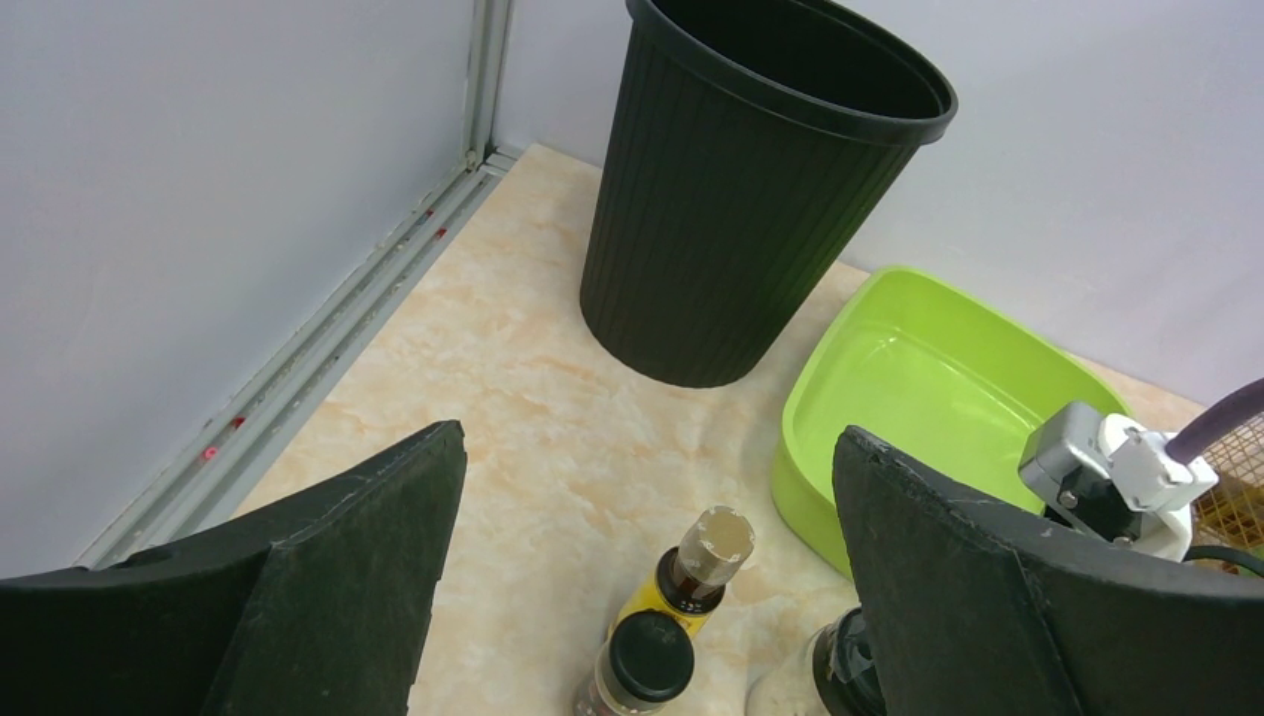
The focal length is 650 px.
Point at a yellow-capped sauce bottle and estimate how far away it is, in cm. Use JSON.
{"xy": [681, 589], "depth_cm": 30.7}
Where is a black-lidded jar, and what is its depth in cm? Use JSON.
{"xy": [643, 670], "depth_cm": 28.5}
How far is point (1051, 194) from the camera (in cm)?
68.2
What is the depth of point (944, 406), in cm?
64.4
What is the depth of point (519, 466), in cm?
46.1
